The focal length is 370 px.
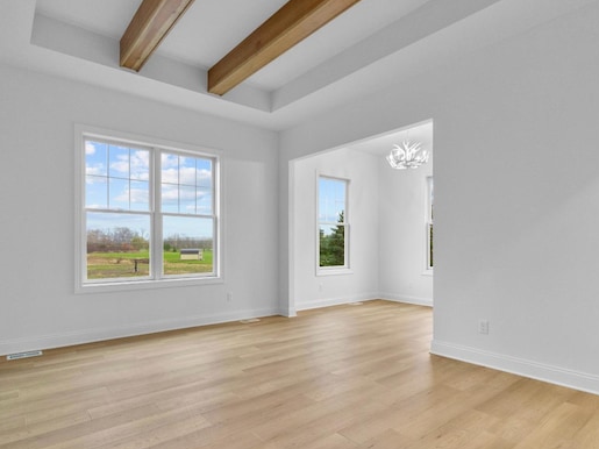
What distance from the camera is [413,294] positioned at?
6.92 meters

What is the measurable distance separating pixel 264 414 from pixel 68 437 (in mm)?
1132

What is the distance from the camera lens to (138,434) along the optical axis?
2.07m

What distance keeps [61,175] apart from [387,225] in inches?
221

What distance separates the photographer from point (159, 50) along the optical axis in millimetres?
3953

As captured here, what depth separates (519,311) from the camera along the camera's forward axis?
322 centimetres

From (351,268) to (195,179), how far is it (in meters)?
3.43

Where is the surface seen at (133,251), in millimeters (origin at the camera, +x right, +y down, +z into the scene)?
(-2045, 336, 4462)

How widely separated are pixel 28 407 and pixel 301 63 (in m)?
3.98

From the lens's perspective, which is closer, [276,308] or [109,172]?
[109,172]

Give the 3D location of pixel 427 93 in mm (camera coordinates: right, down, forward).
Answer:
(1285, -1321, 3865)

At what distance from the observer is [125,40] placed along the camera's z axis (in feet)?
11.6

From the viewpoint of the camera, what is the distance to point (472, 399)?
8.72 feet

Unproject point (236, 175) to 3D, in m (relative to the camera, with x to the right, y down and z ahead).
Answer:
(-0.92, -0.71, 5.36)

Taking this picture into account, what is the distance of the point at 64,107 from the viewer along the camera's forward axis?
3.89 m

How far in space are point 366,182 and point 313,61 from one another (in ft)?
11.8

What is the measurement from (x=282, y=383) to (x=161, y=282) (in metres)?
2.37

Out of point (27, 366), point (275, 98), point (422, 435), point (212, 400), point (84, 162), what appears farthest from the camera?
point (275, 98)

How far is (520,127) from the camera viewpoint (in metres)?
3.26

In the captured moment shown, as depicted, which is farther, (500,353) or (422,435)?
(500,353)

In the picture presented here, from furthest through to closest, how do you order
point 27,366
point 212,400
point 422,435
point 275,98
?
point 275,98 → point 27,366 → point 212,400 → point 422,435

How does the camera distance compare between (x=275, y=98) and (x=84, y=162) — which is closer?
(x=84, y=162)

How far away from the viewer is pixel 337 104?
15.4 feet
